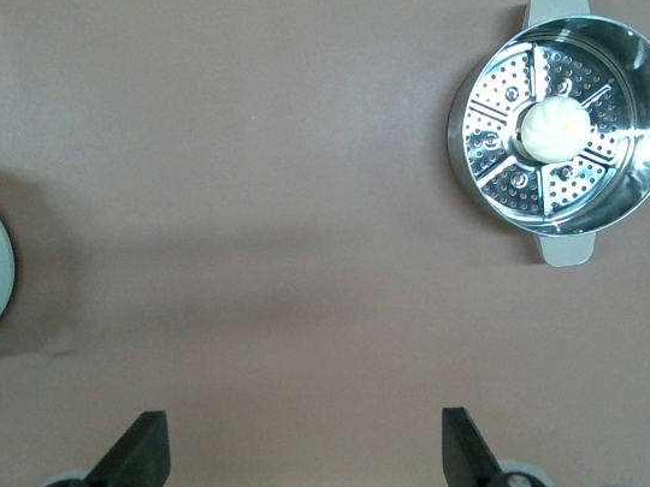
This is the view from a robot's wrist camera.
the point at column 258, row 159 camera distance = 59.7 cm.
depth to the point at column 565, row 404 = 64.5 cm.
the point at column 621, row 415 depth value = 64.5 cm.
